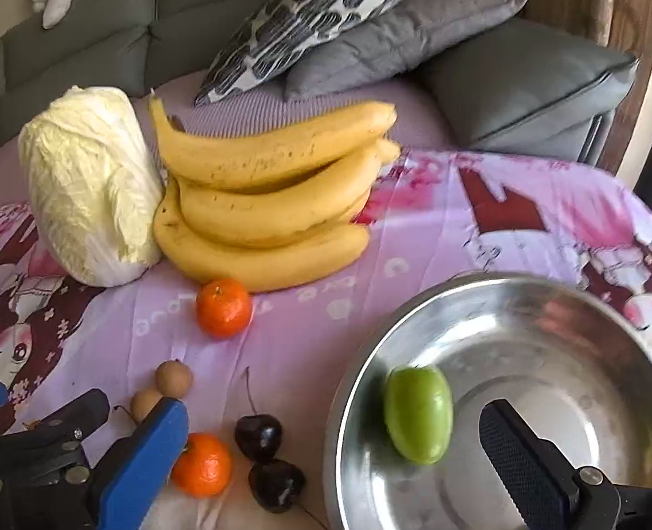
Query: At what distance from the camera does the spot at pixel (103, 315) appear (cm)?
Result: 25.2cm.
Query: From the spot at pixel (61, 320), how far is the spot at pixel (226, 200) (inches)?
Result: 7.7in
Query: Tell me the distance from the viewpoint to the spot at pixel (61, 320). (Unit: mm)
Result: That's 253mm.
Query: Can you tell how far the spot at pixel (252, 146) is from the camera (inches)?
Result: 9.0in.
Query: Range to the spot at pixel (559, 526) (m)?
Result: The depth is 0.049m.
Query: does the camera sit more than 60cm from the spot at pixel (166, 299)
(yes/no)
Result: no
